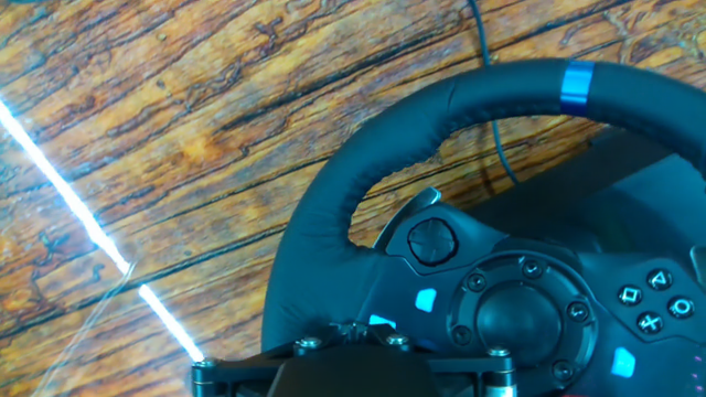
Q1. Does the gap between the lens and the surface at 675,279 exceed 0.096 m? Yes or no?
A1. yes

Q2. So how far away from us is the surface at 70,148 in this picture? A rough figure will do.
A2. about 0.38 m

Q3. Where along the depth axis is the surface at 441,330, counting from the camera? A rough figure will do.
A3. about 0.25 m

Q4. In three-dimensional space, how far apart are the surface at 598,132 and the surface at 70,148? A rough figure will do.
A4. about 0.39 m

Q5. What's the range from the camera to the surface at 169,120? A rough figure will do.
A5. about 0.37 m

